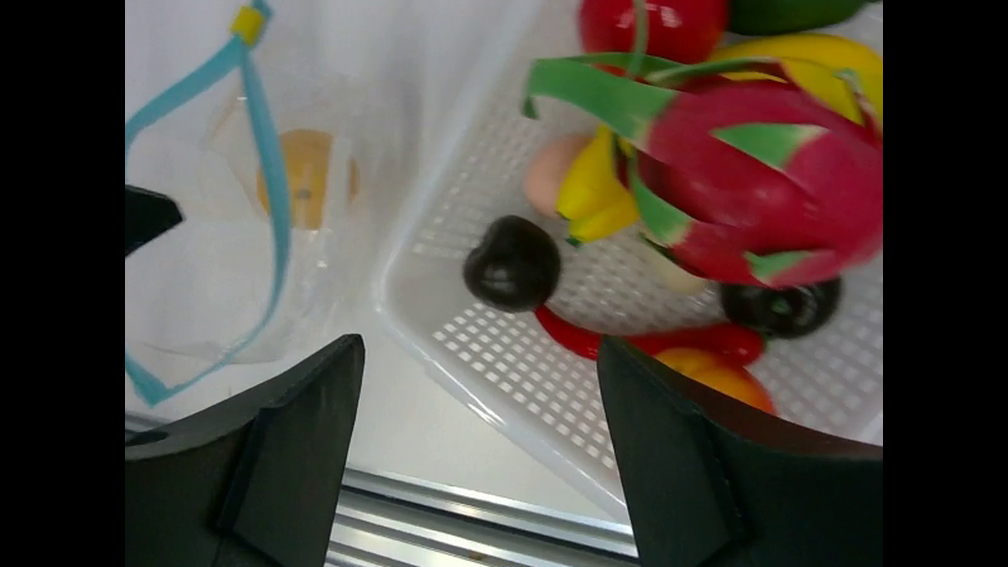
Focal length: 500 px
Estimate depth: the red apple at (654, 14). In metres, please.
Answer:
0.239 m
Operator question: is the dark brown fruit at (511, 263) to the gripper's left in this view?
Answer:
no
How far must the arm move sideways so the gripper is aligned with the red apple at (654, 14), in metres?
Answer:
0.085 m to the right
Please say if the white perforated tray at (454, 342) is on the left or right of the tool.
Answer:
left
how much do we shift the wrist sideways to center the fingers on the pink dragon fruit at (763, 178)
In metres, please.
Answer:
0.110 m to the right
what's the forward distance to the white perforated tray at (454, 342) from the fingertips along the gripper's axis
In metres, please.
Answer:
0.092 m
